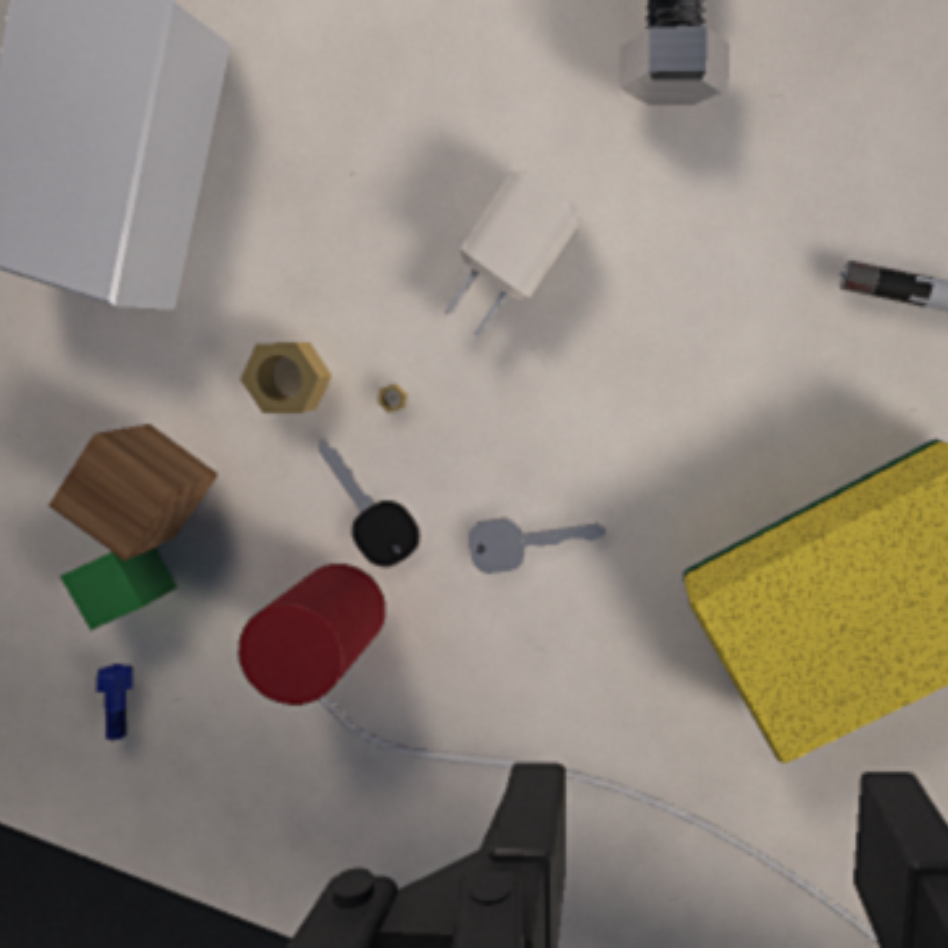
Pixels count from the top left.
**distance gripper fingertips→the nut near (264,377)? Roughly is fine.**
Distance is 244 millimeters.

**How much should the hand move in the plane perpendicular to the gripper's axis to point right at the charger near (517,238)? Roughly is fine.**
49 millimeters left and 101 millimeters up, then it's aligned.

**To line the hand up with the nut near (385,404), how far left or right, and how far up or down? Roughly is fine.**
103 millimeters left and 43 millimeters up.

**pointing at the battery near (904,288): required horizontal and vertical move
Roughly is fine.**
Slide 85 millimeters right and 85 millimeters up.

